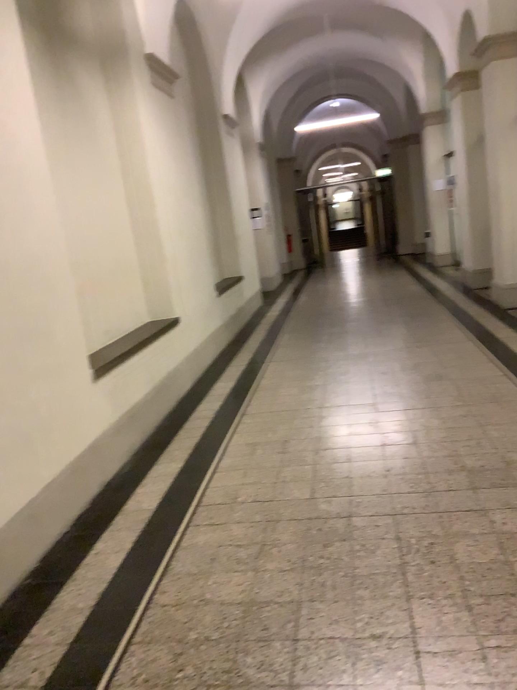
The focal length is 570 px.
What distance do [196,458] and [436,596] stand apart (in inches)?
75.9

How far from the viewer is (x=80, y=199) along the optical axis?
4031 millimetres

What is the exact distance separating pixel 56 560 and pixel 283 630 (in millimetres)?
1230

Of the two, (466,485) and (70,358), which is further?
(70,358)

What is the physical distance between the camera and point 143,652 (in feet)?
6.67

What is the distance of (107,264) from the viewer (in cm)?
439

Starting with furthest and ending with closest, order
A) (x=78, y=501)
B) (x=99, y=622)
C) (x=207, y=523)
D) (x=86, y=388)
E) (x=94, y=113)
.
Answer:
(x=94, y=113), (x=86, y=388), (x=78, y=501), (x=207, y=523), (x=99, y=622)

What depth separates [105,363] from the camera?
366 cm

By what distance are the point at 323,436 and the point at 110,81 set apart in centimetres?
347

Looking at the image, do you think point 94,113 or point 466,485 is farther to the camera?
point 94,113

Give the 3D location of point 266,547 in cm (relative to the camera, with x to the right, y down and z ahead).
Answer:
(4, 94, 257)

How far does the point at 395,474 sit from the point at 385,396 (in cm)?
132

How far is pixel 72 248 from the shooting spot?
3.70m

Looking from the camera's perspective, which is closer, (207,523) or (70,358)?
(207,523)

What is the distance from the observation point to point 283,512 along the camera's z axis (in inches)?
113

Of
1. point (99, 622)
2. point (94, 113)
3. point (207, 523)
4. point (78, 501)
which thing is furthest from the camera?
point (94, 113)

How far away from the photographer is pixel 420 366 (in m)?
4.95

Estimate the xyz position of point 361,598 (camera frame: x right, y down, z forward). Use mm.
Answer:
(387, 974, 2141)

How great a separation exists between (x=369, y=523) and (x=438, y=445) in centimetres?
93

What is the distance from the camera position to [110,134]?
4.71m

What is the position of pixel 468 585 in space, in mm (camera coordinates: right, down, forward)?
(784, 918, 2127)

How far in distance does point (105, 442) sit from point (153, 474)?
0.36 meters

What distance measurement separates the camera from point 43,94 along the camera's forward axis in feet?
10.6
